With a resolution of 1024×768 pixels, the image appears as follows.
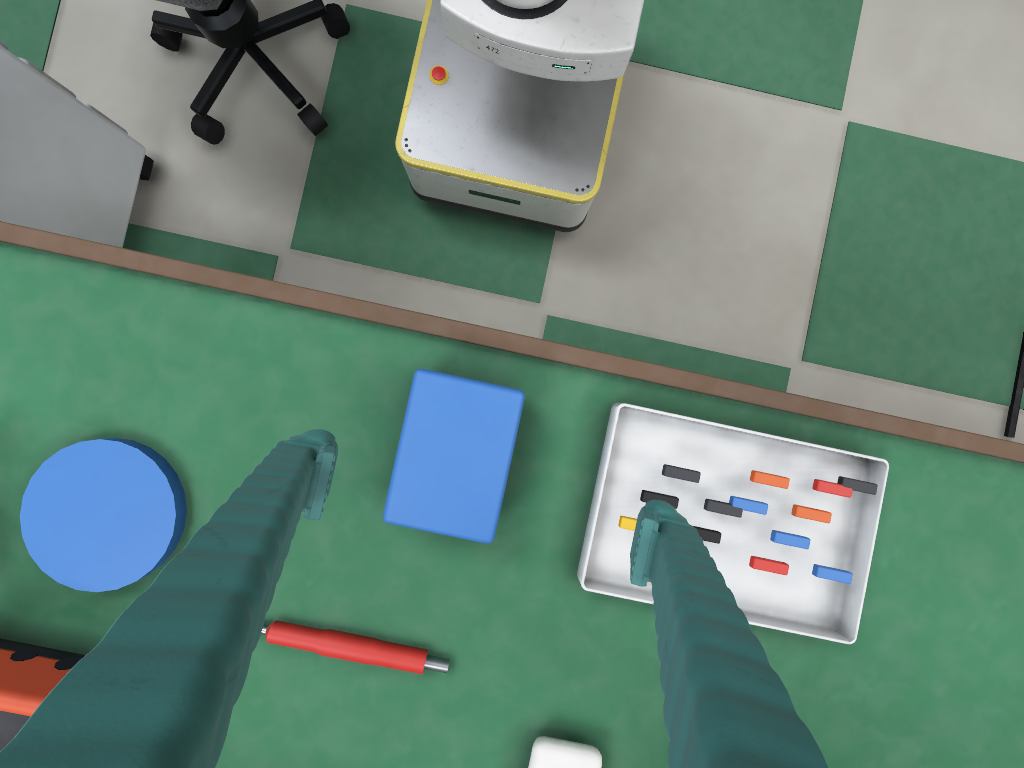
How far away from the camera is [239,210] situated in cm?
137.7

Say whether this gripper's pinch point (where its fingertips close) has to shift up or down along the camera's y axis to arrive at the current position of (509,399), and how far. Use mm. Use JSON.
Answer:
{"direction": "up", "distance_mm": 58}

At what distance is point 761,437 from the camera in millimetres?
611

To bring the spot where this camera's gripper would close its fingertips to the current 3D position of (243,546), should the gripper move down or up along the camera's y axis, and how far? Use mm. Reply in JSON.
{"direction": "up", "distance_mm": 32}

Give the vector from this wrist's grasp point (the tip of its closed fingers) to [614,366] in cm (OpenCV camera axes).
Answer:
(15.2, -9.8, 30.7)

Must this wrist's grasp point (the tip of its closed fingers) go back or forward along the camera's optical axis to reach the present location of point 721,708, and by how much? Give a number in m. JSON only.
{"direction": "back", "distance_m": 0.199}

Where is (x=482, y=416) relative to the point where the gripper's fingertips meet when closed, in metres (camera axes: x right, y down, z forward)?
(-0.016, -0.038, 0.224)

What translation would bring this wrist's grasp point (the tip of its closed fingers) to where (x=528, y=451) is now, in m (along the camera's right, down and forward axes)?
(0.039, 0.015, 0.315)

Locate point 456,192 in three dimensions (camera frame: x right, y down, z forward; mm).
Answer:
(-149, -515, 1228)

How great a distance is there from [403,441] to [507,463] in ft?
0.393

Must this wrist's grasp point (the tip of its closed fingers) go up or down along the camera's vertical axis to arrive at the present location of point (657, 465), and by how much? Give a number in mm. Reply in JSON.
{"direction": "down", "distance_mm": 33}

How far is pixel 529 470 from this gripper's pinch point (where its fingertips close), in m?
0.319

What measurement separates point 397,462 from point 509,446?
0.127 metres

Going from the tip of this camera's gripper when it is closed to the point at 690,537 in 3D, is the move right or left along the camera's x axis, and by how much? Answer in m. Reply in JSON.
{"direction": "right", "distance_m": 0.111}

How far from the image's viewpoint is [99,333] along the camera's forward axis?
23.42 inches

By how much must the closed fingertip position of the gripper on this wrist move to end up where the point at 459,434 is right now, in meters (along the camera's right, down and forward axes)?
(-0.042, -0.018, 0.223)

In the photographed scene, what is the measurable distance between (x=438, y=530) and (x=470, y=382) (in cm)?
17.0

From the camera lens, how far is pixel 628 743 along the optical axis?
0.603 meters

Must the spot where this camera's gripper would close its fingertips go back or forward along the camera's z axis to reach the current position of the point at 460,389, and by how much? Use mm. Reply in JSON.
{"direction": "forward", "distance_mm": 224}

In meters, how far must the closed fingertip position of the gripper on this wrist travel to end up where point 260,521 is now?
0.168
